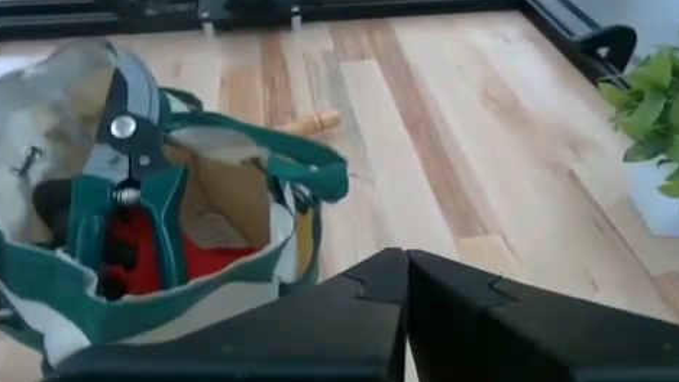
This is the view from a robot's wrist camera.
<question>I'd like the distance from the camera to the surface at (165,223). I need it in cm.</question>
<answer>The camera is separated from the surface at (165,223) by 22.0 cm.</answer>
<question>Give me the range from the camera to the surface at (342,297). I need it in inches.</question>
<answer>The surface at (342,297) sits 2.6 in from the camera.</answer>
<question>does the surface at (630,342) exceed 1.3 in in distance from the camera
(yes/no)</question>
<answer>yes</answer>
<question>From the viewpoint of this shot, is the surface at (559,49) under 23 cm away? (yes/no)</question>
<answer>no</answer>
